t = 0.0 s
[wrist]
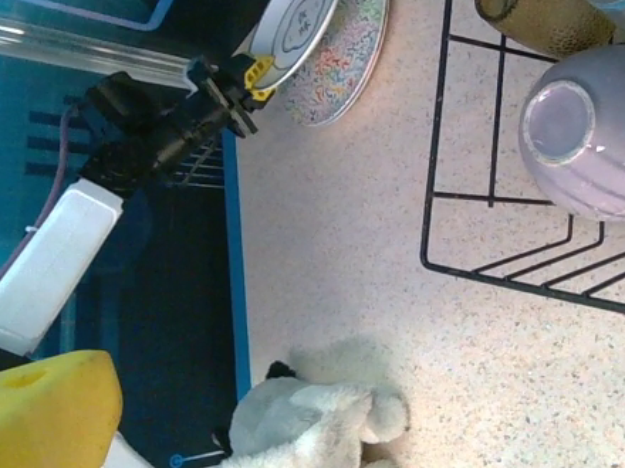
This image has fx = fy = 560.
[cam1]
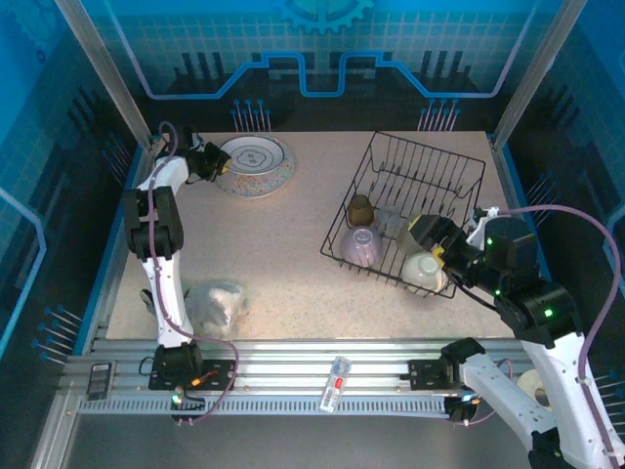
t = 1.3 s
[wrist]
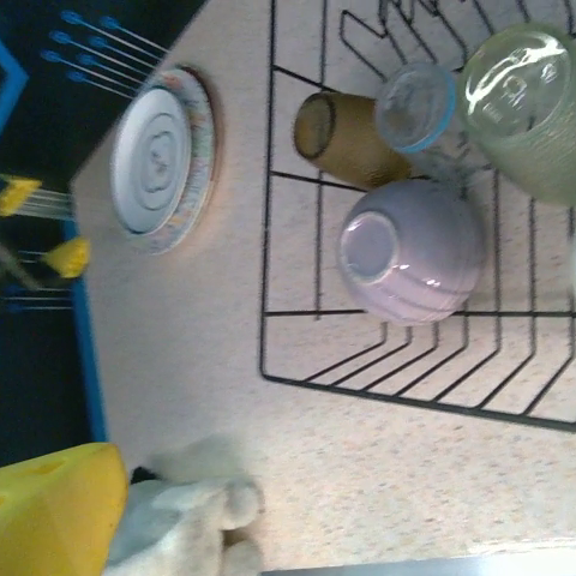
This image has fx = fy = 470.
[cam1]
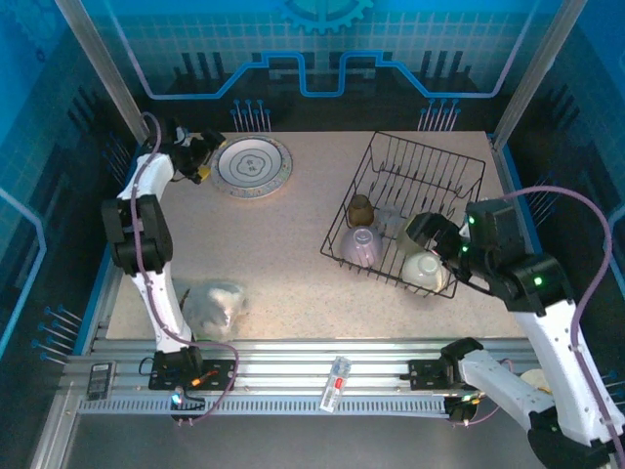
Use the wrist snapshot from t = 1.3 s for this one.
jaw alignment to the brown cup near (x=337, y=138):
Left: 12 millimeters / up: 22 millimeters.
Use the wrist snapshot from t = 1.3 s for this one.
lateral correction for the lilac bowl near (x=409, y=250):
Right: 37 millimeters.
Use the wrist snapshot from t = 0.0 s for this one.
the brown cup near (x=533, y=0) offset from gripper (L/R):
Right: 90 millimeters.
